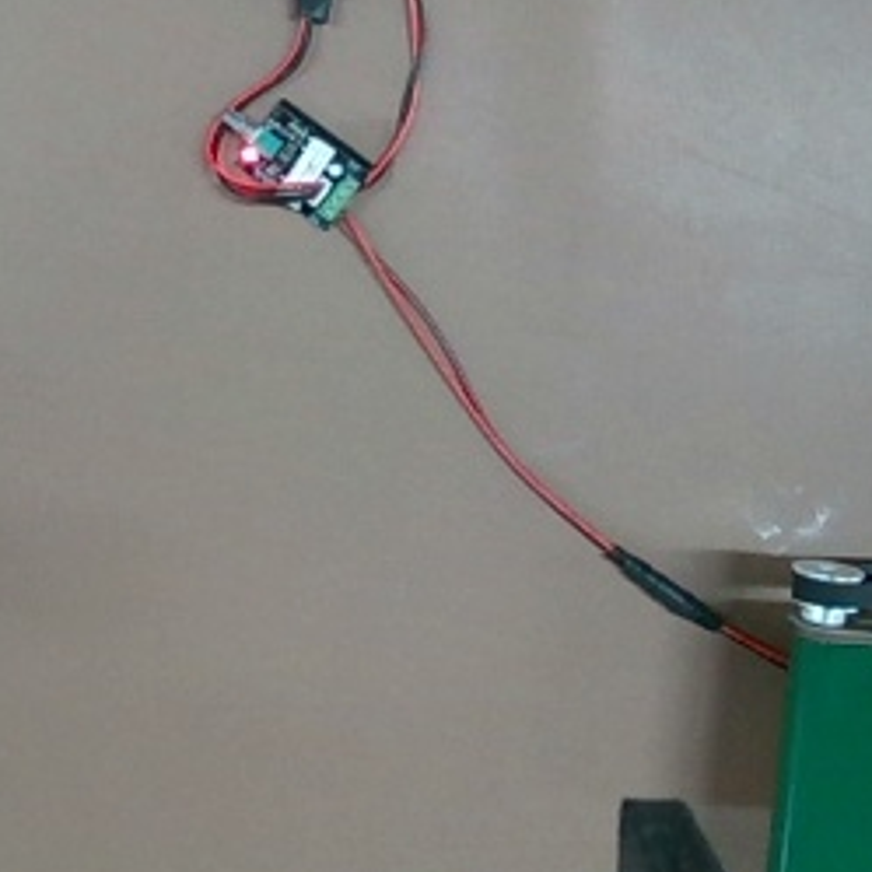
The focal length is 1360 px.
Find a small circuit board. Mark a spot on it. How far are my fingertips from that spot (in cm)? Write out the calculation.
Where the fingertips would meet: pixel (227, 836), depth ≈ 16.4 cm
Small circuit board: pixel (295, 152), depth ≈ 57.5 cm
Ahead = object depth − fingertip depth = 57.5 − 16.4 = 41.1 cm
Right of the fingertips ≈ 0.3 cm
Down from the fingertips ≈ -13.4 cm
Straight-line distance = √(ahead² + right² + down²) = √(41.1² + 0.3² + (-13.4)²) = 43.2 cm
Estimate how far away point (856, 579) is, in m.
0.544
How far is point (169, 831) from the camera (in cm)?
60.8
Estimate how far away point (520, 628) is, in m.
0.605
